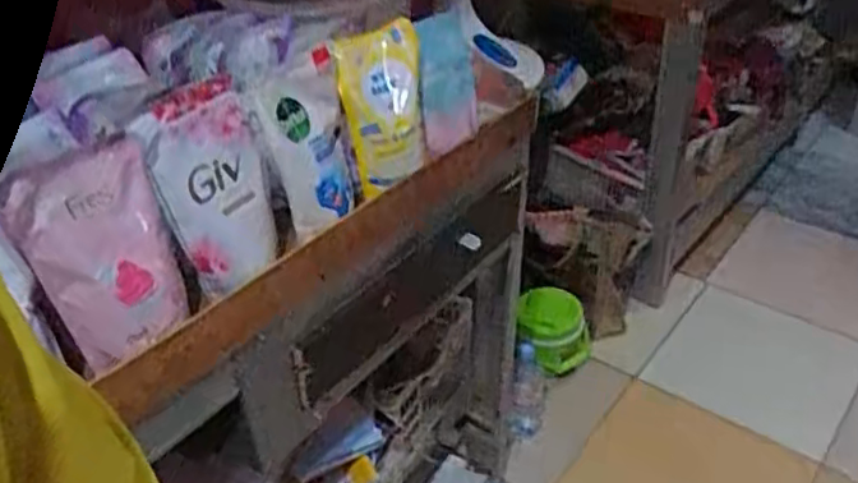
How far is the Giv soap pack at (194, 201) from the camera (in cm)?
79.3
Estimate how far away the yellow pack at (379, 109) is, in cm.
92.0
